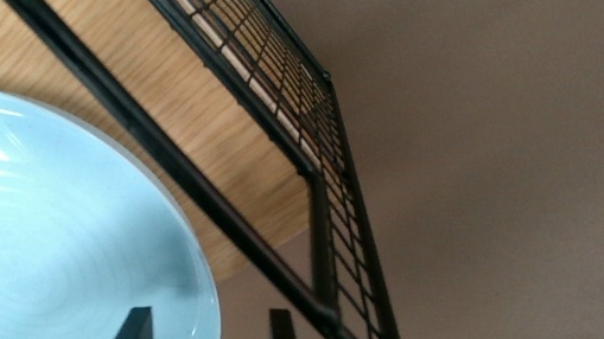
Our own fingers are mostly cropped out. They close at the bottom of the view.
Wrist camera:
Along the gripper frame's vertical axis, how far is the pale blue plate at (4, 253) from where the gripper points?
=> Up by 2.2 cm
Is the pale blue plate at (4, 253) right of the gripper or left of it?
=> Left
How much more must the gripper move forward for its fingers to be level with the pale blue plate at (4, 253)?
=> Approx. 3.1 cm
